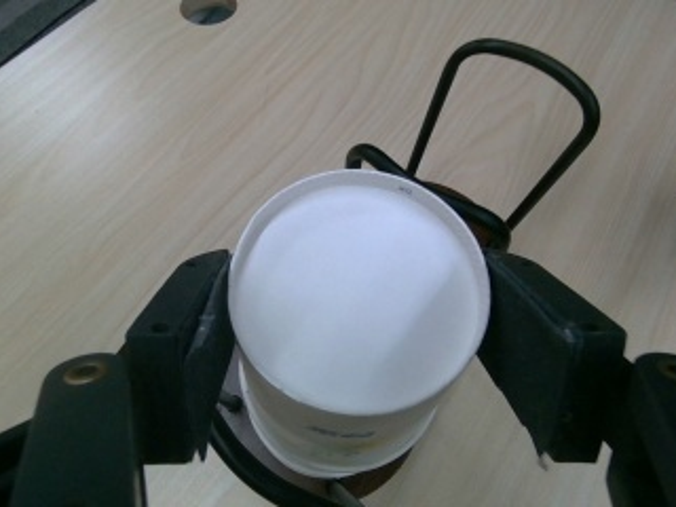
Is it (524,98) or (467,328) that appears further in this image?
(524,98)

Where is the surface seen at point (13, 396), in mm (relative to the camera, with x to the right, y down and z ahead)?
(-179, 79, 240)

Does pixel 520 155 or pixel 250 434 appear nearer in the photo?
pixel 250 434

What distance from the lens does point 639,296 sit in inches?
11.41

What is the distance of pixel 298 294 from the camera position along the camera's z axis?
88mm

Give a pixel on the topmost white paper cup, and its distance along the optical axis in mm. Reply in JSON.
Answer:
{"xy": [355, 290], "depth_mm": 89}

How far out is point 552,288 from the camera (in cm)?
8.5

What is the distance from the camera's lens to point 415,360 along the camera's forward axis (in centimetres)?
8.4

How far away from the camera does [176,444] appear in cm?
7.1

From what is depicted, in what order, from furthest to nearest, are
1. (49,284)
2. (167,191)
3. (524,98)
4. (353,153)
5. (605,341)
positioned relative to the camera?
(524,98) → (167,191) → (49,284) → (353,153) → (605,341)

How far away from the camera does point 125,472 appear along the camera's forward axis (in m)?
0.049

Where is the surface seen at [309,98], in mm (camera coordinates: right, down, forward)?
(-22, -118, 346)

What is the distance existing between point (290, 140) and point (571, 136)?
205mm

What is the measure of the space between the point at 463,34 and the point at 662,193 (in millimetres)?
193

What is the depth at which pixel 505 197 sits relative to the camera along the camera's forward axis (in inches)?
12.47

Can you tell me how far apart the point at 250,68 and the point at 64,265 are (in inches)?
7.91

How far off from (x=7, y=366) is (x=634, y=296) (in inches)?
14.67

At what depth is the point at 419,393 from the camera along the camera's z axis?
0.081 meters
